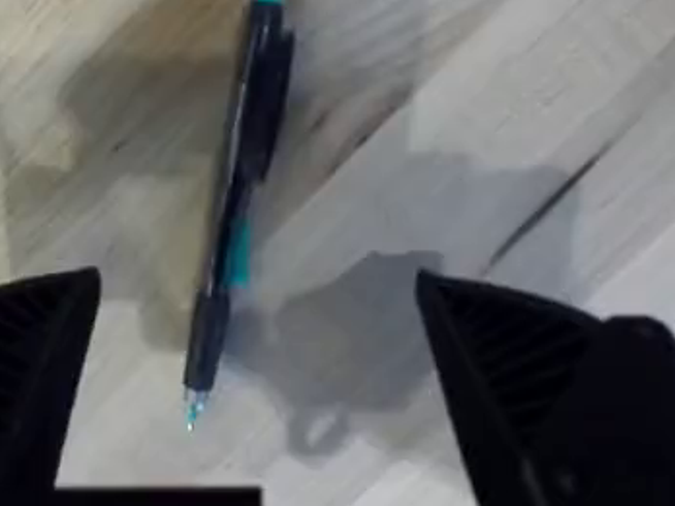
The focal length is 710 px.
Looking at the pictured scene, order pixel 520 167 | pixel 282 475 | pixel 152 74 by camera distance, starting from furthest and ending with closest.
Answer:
pixel 282 475 > pixel 520 167 > pixel 152 74

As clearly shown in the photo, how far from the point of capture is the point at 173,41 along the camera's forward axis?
0.693 feet

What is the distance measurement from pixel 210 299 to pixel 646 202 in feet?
0.473

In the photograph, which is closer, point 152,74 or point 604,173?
point 152,74

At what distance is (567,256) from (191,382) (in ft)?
0.432

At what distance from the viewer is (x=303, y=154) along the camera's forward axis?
0.225 m

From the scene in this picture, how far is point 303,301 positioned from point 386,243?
34 mm

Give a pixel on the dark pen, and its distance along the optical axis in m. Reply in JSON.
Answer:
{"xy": [241, 194], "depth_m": 0.221}

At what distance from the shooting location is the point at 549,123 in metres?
0.230

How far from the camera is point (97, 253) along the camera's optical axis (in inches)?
9.00

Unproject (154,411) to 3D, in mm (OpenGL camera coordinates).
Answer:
(-65, -56, -248)

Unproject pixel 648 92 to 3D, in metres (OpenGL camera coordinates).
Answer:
(0.095, 0.050, -0.230)

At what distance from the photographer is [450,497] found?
0.268m

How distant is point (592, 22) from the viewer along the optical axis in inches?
8.75

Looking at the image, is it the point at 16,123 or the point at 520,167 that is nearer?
the point at 16,123

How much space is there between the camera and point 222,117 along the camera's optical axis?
219 mm

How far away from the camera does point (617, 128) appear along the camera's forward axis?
233 millimetres

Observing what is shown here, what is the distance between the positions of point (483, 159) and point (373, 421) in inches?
3.88
